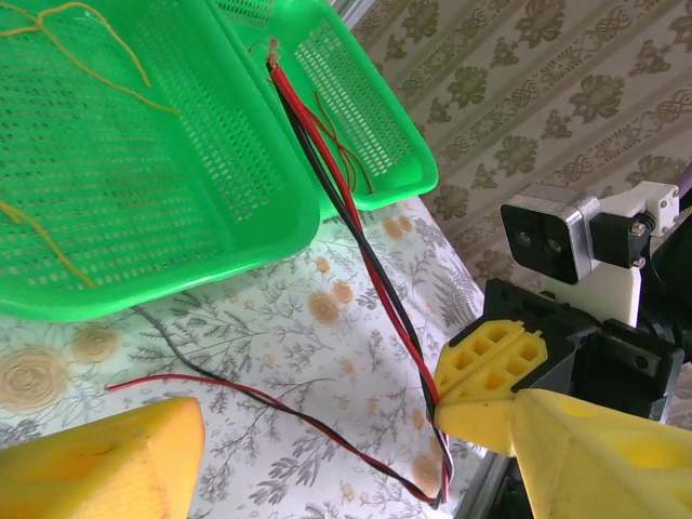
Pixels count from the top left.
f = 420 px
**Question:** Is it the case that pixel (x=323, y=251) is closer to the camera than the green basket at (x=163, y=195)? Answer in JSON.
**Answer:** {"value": false}

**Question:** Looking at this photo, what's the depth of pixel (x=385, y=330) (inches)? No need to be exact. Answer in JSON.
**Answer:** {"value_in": 20}

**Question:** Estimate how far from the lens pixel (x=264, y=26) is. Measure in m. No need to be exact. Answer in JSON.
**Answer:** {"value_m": 0.62}

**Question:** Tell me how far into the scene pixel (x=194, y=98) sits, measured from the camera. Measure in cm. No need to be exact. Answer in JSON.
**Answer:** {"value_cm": 42}

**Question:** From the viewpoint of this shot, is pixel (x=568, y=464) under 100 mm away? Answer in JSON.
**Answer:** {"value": true}

